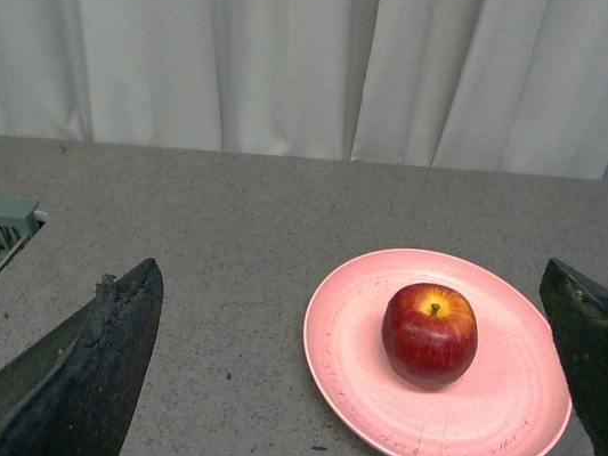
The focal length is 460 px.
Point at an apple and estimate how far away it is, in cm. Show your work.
Position in the image: (428, 323)
Edge pixels: (429, 283), (429, 389)
Size in the image = 389 − 283 = 106 px
Real size ≈ 8.4 cm
Depth = focal length × real size / size in the image = 460 × 8.4 / 106 = 36.5 cm
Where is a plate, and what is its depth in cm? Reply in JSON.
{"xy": [509, 405], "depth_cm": 37.2}
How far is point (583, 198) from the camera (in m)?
0.667
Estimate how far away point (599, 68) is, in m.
0.613
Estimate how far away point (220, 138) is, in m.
0.709
